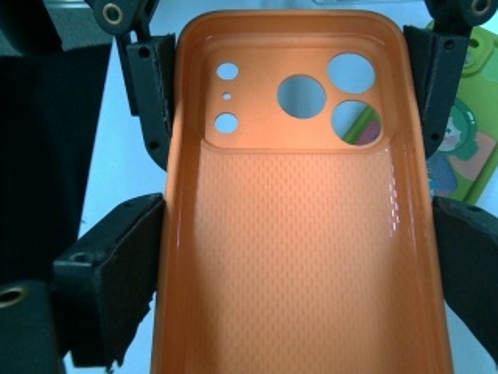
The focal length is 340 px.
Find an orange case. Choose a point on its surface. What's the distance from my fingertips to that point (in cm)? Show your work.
Where the fingertips would meet: at (287, 206), depth: about 11.2 cm
Orange case: at (301, 292), depth: about 8.4 cm
Forward = object depth - fingertip depth = 8.4 - 11.2 = -2.8 cm
Right of the fingertips: about 0.1 cm
Down from the fingertips: about 2.0 cm
Total distance = sqrt(forward^2 + right^2 + down^2) = sqrt((-2.8)^2 + 0.1^2 + 2.0^2) = 3.4 cm
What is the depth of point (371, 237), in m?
0.088
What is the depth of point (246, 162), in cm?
9.4
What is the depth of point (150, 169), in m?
0.196
